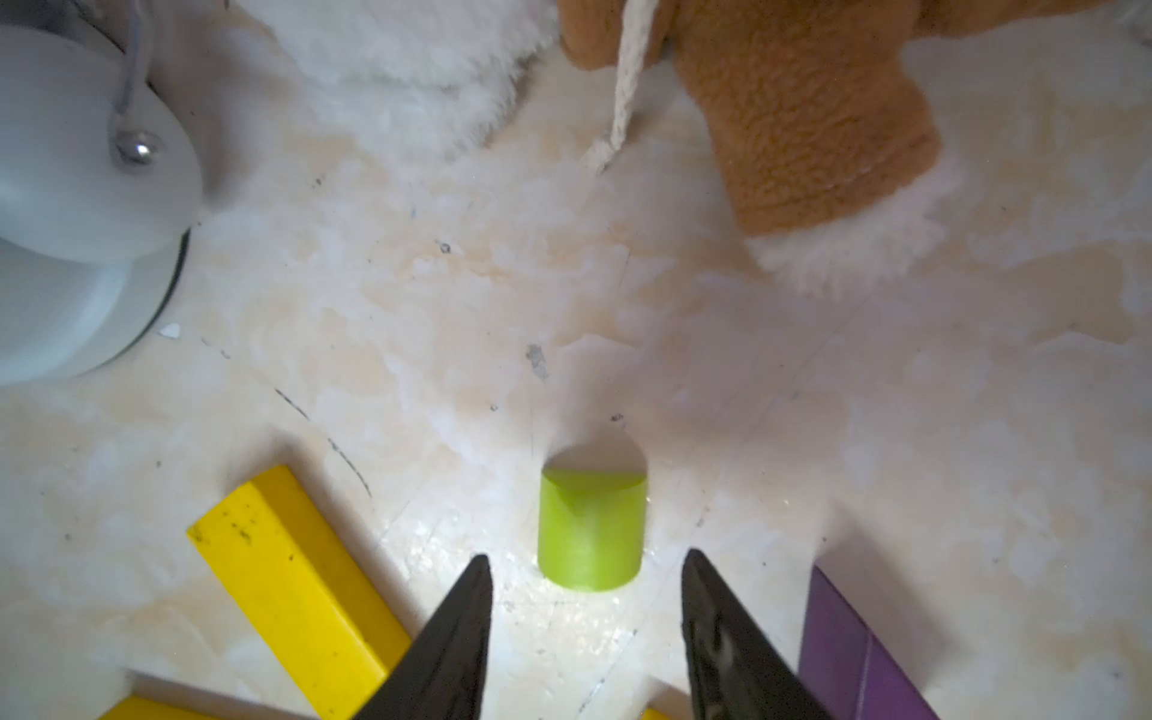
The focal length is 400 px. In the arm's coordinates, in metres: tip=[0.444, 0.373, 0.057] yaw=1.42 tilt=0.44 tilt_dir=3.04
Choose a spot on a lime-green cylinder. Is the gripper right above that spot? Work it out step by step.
Lime-green cylinder: at (590, 551)
Spot straight below the gripper: (579, 537)
Error right in the picture ~ 0.003 m
Error up in the picture ~ -0.004 m
Picture right, in the arm's axes = (cos(yaw), sin(yaw)) = (cos(1.42), sin(1.42)) = (0.150, 0.989)
Picture up, in the arm's axes = (-sin(yaw), cos(yaw)) = (-0.989, 0.150)
Move = error right * picture right + error up * picture up = 0.003 * (0.150, 0.989) + (-0.004) * (-0.989, 0.150) = (0.004, 0.002) m
New position = tip + move = (0.444, 0.373) + (0.004, 0.002) = (0.448, 0.375) m
Length of the move = sqrt(0.004**2 + 0.002**2) = 0.004 m
Lined up (within 0.02 m)? 0.004 < 0.02, so yes
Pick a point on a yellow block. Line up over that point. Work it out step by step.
Yellow block: at (266, 541)
Spot straight below the gripper: (579, 537)
Error right in the picture ~ -0.103 m
Error up in the picture ~ -0.008 m
Picture right, in the arm's axes = (cos(yaw), sin(yaw)) = (cos(1.42), sin(1.42)) = (0.150, 0.989)
Picture up, in the arm's axes = (-sin(yaw), cos(yaw)) = (-0.989, 0.150)
Move = error right * picture right + error up * picture up = -0.103 * (0.150, 0.989) + (-0.008) * (-0.989, 0.150) = (-0.008, -0.103) m
New position = tip + move = (0.444, 0.373) + (-0.008, -0.103) = (0.436, 0.270) m
Length of the move = sqrt((-0.008)**2 + (-0.103)**2) = 0.103 m
Lined up before the move (within 0.02 m)? 0.103 >= 0.02, so no
